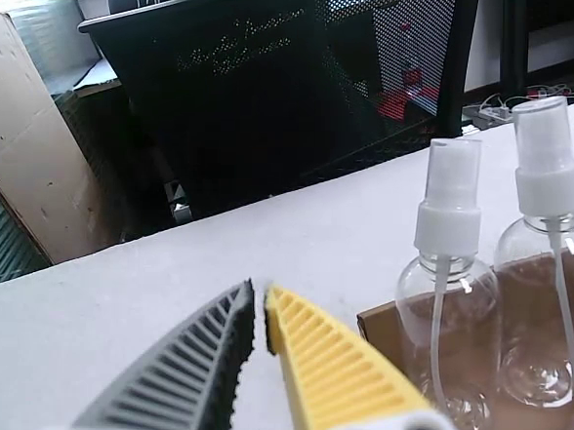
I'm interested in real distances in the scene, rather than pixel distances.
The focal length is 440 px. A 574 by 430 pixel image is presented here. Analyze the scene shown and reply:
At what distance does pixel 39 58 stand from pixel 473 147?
164.5 cm

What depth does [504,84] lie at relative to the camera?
2.06 metres

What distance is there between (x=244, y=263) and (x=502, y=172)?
255 mm

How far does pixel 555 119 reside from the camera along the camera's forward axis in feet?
0.54

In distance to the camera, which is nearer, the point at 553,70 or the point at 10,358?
the point at 10,358

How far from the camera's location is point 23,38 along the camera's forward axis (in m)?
1.40

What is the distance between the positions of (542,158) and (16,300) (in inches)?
18.49

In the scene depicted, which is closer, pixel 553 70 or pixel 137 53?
pixel 137 53

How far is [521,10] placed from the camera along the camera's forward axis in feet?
6.14

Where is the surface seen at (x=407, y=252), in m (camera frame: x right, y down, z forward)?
(0.096, 0.030, 0.353)

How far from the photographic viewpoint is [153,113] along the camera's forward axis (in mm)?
595

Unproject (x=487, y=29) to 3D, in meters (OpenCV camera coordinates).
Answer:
(0.912, -0.844, 2.009)

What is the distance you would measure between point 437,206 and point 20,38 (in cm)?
155.3

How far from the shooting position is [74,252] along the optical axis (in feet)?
3.87

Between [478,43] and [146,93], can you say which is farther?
[478,43]

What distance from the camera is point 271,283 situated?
0.36m

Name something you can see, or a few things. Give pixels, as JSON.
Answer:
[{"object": "black mesh chair", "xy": [292, 82]}]

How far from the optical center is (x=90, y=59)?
6.115 ft
